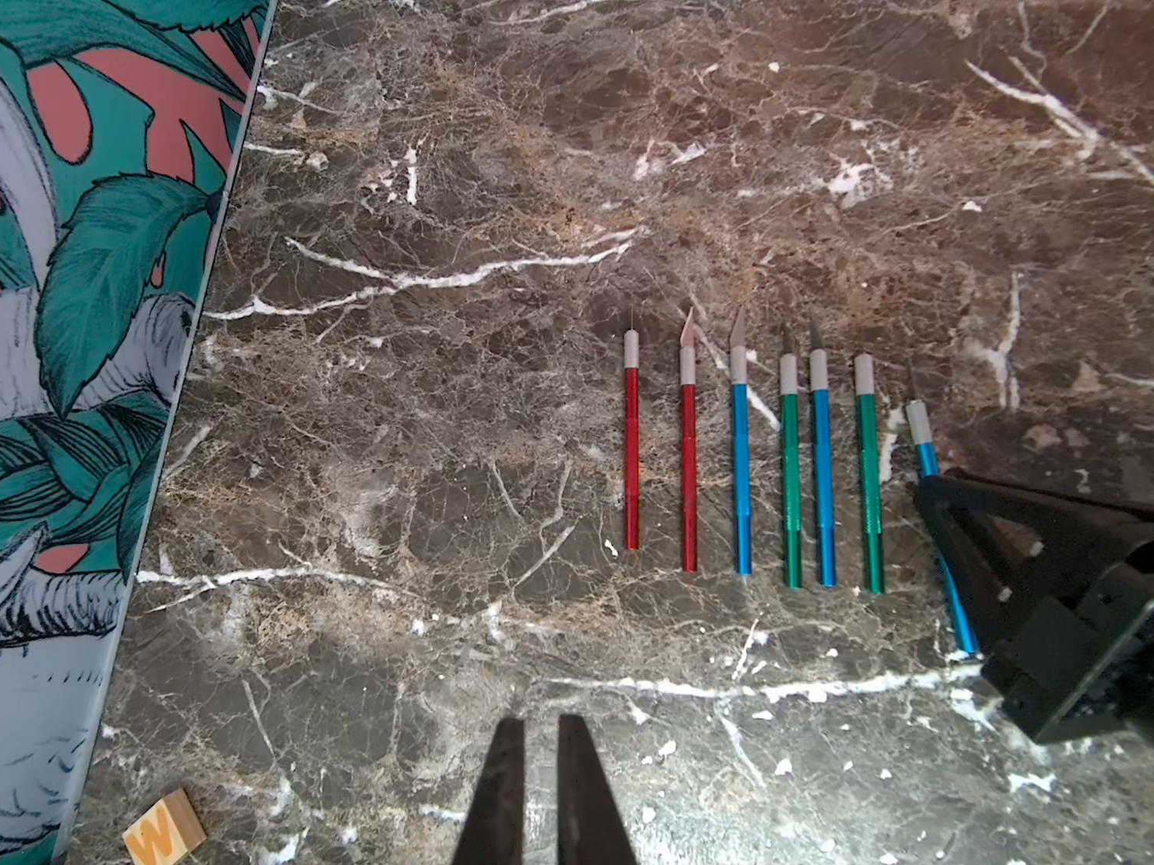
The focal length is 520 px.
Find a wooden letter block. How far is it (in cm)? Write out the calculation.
Position in the image: (164, 836)
Opposite edges: (144, 814), (180, 859)
Span in pixels = √((180 − 144)² + (859 − 814)²) = 58 px
Physical span ≈ 3.0 cm
Distance from the camera = focal length × physical span / span in pixels = 520 × 3.0 / 58 = 26.9 cm
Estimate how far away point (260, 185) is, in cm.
36.1
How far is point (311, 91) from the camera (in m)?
0.370
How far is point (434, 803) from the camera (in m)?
0.273
